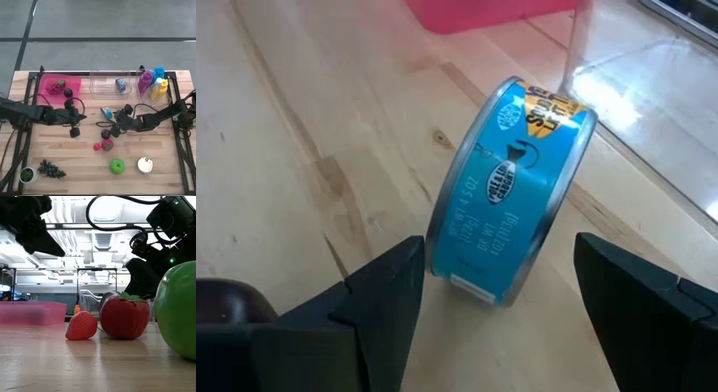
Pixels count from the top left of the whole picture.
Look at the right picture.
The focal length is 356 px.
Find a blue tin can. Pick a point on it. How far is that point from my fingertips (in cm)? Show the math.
Where the fingertips would meet: pixel (508, 253), depth ≈ 10.9 cm
Blue tin can: pixel (507, 213), depth ≈ 10.3 cm
Forward = object depth - fingertip depth = 10.3 - 10.9 = -0.6 cm
Right of the fingertips ≈ -0.1 cm
Down from the fingertips ≈ -1.3 cm
Straight-line distance = √(forward² + right² + down²) = √((-0.6)² + (-0.1)² + (-1.3)²) = 1.4 cm
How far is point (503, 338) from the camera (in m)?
0.151
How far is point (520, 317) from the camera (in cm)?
15.7
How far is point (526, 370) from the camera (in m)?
0.144
